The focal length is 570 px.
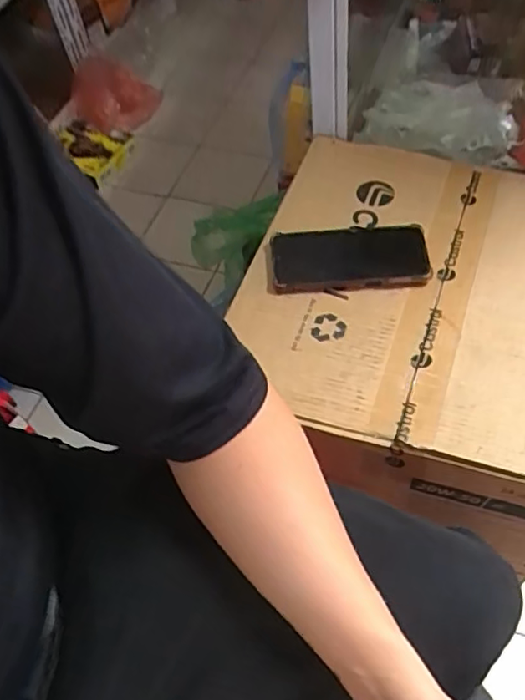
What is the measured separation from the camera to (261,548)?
12.63 inches

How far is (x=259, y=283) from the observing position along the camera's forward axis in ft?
2.079

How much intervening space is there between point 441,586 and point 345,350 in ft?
0.839

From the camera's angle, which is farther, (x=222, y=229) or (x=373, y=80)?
(x=222, y=229)

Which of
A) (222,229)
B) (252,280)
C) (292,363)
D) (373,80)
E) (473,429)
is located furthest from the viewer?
(222,229)

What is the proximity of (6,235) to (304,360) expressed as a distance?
35.4 cm

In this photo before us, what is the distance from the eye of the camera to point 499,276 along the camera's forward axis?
60.0 cm

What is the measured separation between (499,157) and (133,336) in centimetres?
65.8

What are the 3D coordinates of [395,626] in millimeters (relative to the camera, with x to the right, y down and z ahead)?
(80, 166, 309)

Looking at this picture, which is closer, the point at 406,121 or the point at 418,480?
the point at 418,480

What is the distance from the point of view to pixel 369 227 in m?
0.671

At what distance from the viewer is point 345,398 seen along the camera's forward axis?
528 mm

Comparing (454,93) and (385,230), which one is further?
(454,93)

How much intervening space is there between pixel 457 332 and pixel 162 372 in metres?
0.354

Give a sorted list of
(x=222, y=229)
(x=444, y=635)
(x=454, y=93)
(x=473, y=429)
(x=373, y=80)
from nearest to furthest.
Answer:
(x=444, y=635), (x=473, y=429), (x=454, y=93), (x=373, y=80), (x=222, y=229)

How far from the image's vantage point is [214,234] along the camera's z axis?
1.111 m

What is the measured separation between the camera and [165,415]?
1.024 ft

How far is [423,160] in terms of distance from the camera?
2.385ft

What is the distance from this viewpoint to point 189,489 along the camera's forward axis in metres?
0.352

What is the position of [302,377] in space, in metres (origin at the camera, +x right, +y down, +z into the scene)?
(0.040, 0.030, 0.543)

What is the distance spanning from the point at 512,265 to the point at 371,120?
0.366m

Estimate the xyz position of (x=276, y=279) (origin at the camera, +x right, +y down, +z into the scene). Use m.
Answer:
(0.018, -0.067, 0.625)

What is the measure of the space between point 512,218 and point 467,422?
28.0 centimetres
